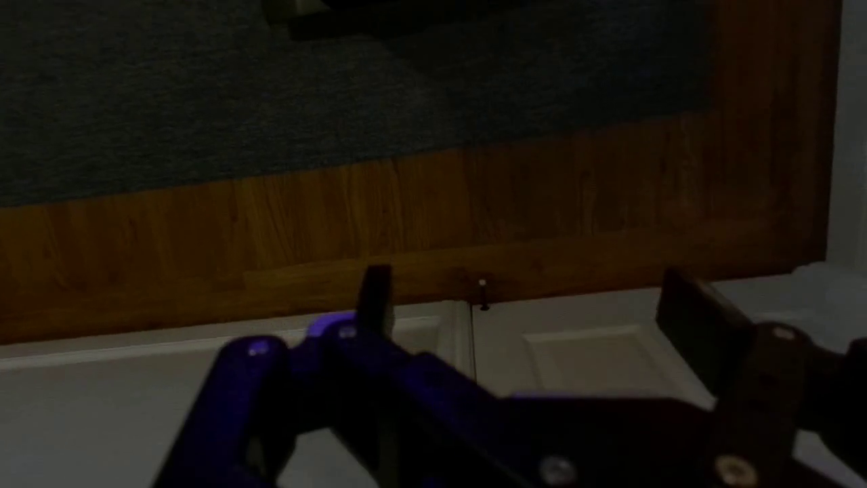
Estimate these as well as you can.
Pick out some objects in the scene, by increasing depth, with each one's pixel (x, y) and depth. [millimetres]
1. white cabinet door: [610, 343], 1003 mm
2. white cabinet door: [106, 411], 1007 mm
3. dark gray rug: [97, 97], 1208 mm

